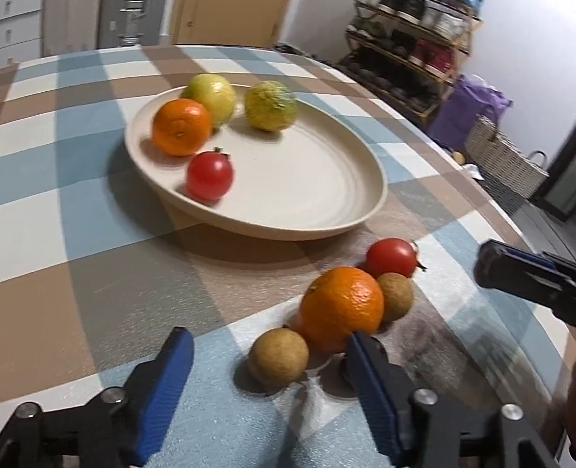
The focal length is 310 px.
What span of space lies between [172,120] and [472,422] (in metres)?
0.22

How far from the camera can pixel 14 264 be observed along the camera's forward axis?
0.396ft

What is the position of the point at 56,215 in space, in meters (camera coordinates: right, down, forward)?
(-0.138, -0.013, 0.151)

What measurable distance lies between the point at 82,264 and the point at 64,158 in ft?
0.34

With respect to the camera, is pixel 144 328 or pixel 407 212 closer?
pixel 144 328

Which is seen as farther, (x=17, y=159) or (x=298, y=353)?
(x=17, y=159)

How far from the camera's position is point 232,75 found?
38.0 centimetres

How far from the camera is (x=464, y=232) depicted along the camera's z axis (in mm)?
283

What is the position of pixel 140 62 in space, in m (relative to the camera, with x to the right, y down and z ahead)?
(-0.194, -0.236, 0.346)

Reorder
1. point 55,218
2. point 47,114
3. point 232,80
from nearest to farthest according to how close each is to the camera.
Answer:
point 55,218 < point 47,114 < point 232,80

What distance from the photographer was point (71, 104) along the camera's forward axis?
23.8cm

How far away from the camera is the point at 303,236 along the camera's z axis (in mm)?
170

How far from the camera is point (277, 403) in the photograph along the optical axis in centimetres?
12.4

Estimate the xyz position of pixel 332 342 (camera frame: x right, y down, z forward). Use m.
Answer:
(0.020, 0.048, 0.132)

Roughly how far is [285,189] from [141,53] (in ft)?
1.17

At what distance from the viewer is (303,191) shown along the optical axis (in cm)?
23.2

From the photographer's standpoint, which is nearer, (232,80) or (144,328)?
(144,328)

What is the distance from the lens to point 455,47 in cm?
122.5

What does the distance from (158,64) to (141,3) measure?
4.501ft

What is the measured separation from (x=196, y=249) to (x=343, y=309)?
0.09 meters

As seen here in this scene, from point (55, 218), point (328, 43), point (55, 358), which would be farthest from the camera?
point (328, 43)

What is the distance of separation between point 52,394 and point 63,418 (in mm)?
54

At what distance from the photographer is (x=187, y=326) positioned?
137 millimetres
